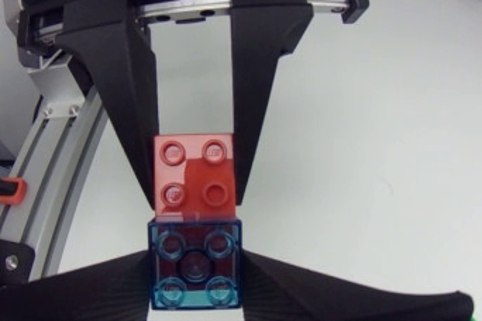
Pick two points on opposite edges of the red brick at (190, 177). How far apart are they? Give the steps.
Actual size ≈ 3.2 cm
Edges: (154, 177), (234, 177)
Size in the image = 234 - 154 = 80 px
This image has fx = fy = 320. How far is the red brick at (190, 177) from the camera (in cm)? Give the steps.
Depth = focal length * actual size / size in the image = 320 * 3.2 / 80 = 12.8 cm
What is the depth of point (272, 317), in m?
0.067
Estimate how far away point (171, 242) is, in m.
0.111
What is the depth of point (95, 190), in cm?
32.8
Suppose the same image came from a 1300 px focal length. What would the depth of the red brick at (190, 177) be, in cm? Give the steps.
Depth = focal length * actual size / size in the image = 1300 * 3.2 / 80 = 52.0 cm
